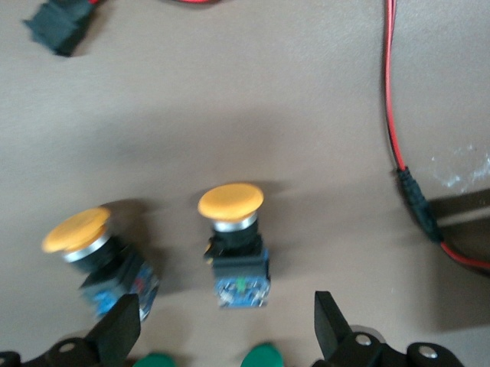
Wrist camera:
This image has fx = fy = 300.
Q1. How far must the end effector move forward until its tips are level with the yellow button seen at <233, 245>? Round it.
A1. About 2cm along the axis.

